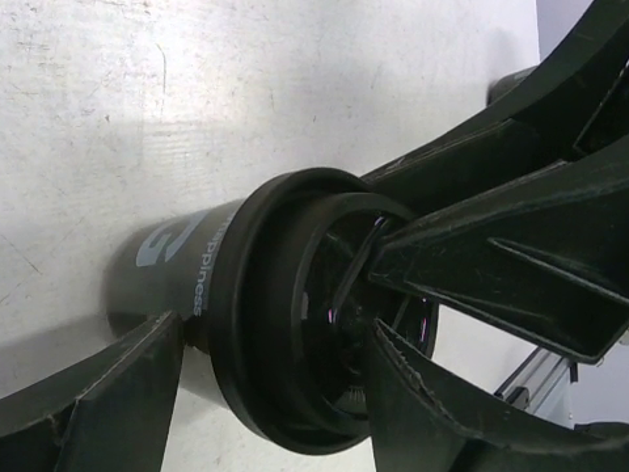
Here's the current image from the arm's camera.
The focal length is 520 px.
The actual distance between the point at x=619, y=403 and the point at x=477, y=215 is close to 732 mm.
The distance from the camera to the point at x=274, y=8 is 283 mm.
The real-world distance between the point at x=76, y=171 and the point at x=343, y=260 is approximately 114 mm.
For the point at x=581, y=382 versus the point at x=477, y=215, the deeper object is the point at x=581, y=382.
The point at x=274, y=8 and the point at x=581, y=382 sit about 705 mm from each other.
